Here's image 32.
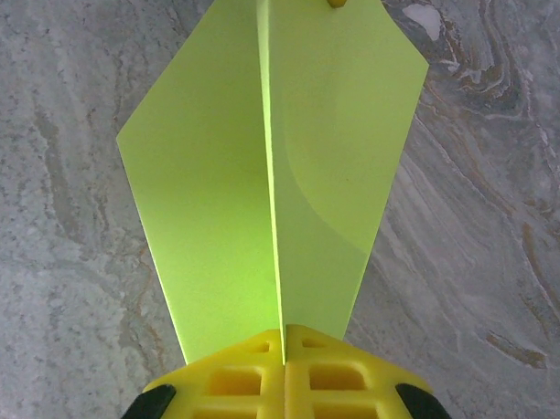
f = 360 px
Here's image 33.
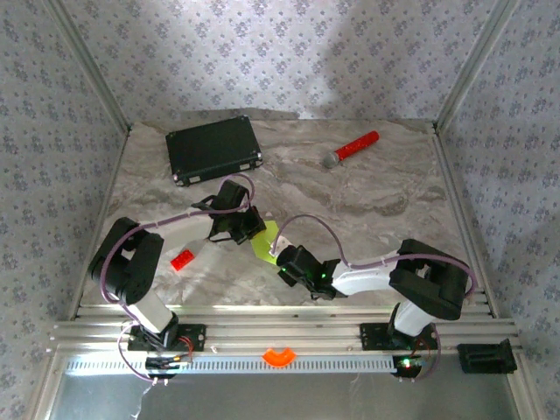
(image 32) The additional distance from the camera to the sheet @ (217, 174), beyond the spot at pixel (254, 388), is 42 mm.
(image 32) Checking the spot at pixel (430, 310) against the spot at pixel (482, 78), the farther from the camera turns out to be the spot at pixel (482, 78).
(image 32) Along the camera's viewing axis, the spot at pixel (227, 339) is 102 mm out.
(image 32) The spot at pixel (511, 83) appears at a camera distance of 168 mm.
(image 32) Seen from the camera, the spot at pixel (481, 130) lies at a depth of 154 mm.
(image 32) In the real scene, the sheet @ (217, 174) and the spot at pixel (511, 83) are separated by 148 mm, point to point.
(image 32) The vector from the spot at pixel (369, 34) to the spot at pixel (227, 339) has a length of 122 mm.
